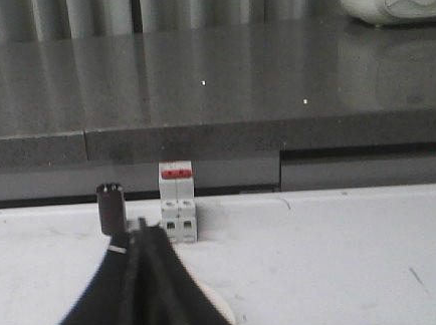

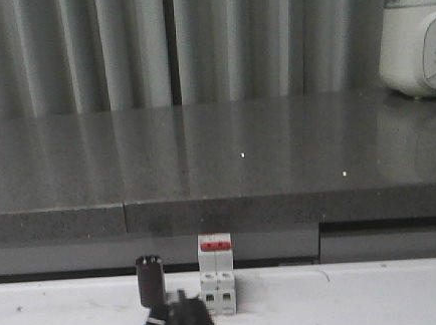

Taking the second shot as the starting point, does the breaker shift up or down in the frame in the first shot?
up

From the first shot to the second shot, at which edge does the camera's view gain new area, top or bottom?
top

